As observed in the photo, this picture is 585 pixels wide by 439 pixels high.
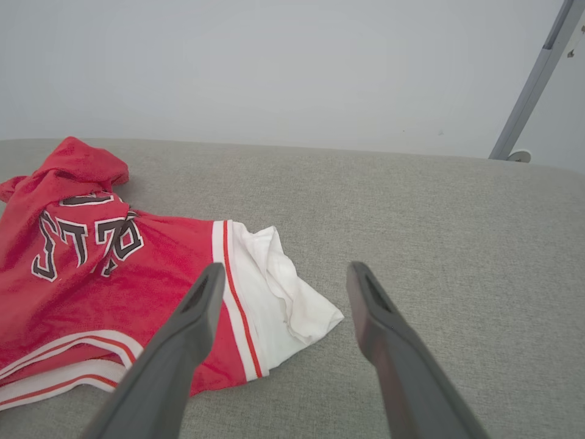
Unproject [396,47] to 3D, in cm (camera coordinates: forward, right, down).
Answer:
(48.0, 16.3, -27.1)

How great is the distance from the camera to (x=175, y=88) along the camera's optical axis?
0.554 m

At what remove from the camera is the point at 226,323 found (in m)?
0.234

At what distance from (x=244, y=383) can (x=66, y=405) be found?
137 millimetres

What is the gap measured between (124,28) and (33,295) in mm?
464

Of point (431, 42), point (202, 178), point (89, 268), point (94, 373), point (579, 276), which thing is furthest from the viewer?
point (431, 42)

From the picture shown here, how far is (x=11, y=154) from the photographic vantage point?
45.3cm

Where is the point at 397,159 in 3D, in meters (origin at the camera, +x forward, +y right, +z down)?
(0.425, 0.144, -0.083)

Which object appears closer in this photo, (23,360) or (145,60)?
(23,360)

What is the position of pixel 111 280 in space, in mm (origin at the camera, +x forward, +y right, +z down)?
(260, -161, 54)

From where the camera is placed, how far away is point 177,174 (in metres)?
0.388

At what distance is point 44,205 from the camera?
0.806 feet

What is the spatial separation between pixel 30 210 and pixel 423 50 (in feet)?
1.821

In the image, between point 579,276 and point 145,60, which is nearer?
point 579,276

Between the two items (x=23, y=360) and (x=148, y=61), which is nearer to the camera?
(x=23, y=360)

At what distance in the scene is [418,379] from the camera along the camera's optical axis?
6.6cm

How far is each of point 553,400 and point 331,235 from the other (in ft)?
0.671

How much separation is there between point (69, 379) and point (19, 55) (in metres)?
0.642

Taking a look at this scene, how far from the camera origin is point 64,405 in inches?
8.46

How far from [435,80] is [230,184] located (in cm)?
39.1

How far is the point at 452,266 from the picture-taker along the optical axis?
0.941 feet

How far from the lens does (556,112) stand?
0.588 metres

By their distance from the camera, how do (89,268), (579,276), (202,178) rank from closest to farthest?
(89,268) → (579,276) → (202,178)
